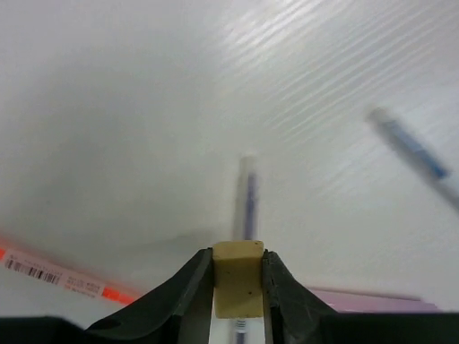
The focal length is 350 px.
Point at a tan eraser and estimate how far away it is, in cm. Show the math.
Position in the image: (237, 260)
Opposite edges: (238, 241), (238, 317)
Size in the image = 317 - 241 = 76 px
Actual size ≈ 3.3 cm
Distance = focal length × actual size / size in the image = 350 × 3.3 / 76 = 15.2 cm
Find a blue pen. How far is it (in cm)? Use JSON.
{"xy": [440, 176], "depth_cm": 19.2}
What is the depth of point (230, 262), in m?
0.141
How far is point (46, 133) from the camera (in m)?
0.154
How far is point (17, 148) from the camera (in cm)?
15.4
